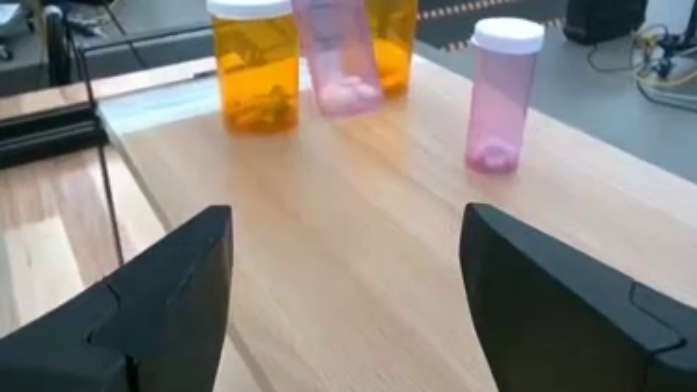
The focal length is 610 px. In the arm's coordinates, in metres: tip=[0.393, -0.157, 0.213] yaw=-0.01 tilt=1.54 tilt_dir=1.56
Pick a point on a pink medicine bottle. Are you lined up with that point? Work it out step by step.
Pink medicine bottle: pixel (329, 17)
Where the gripper would land if lowered straight down: below the image
Offset right in the image ≈ 0.002 m
Offset up in the image ≈ 0.101 m
Image right, in the arm's axes = (cos(yaw), sin(yaw)) = (cos(-0.01), sin(-0.01)) = (1.000, -0.010)
Image up, in the arm's axes = (-sin(yaw), cos(yaw)) = (0.010, 1.000)
Move = offset right × image right + offset up × image up = 0.002 × (1.000, -0.010) + 0.101 × (0.010, 1.000) = (0.003, 0.101) m
Target = tip + move = (0.393, -0.157) + (0.003, 0.101) = (0.396, -0.056) m
Length of the move = √(0.003² + 0.101²) = 0.101 m
Lined up (within 0.02 m)? 0.101 ≥ 0.02, so no
